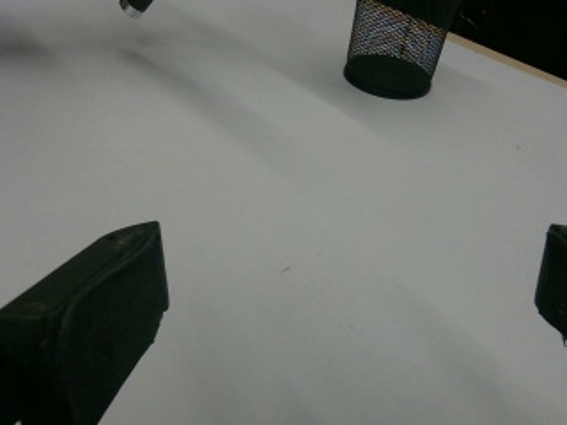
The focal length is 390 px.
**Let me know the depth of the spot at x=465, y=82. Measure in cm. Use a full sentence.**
The spot at x=465, y=82 has a depth from the camera of 36.4 cm.

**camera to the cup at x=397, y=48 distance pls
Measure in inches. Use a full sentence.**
The cup at x=397, y=48 appears at a camera distance of 12.0 in.

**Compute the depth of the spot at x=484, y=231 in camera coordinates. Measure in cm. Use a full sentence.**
Looking through the camera, the spot at x=484, y=231 is about 21.2 cm away.

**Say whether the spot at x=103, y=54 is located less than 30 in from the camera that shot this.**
Yes

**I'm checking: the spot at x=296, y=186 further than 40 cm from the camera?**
No

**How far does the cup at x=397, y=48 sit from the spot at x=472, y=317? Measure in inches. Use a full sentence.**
Going straight from the spot at x=472, y=317 to the cup at x=397, y=48 covers 8.9 in.

